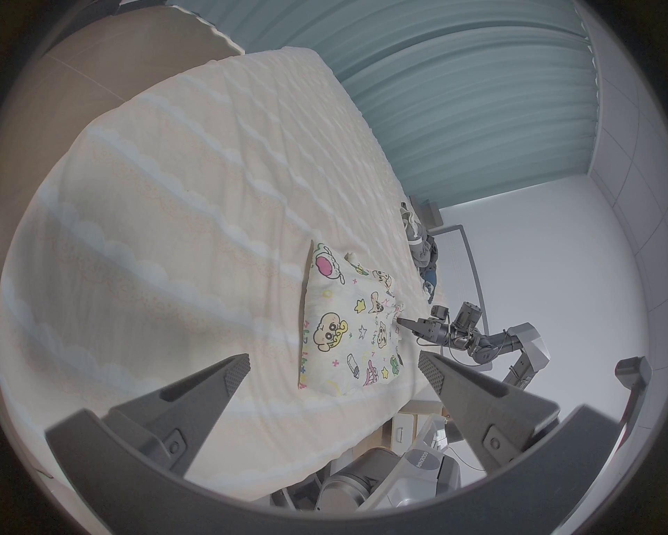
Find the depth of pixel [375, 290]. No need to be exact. Somewhere near 30 cm.
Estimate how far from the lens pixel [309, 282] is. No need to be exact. Somewhere near 23 cm.
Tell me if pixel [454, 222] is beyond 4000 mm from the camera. No.
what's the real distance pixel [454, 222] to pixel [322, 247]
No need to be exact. Just about 216 cm.
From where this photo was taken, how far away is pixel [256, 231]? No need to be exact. Roughly 19 cm.
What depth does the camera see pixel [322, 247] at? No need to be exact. 25 cm or so.
